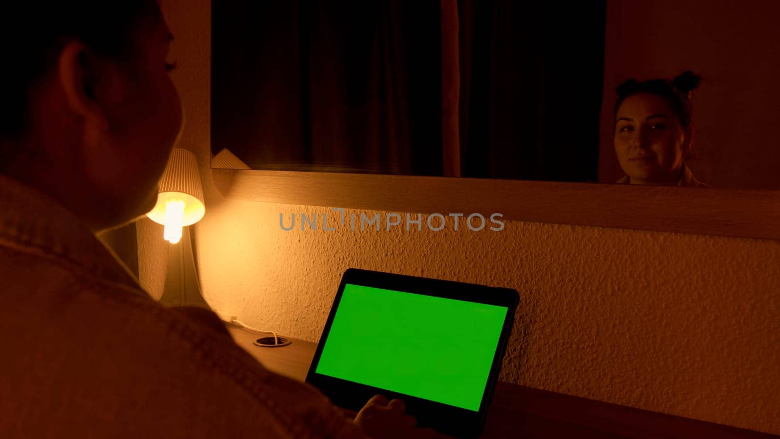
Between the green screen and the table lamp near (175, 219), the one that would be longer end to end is the table lamp.
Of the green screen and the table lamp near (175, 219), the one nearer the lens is the green screen.
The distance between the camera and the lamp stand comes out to 1.31 metres.
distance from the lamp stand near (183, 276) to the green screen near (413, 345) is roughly 0.51 metres
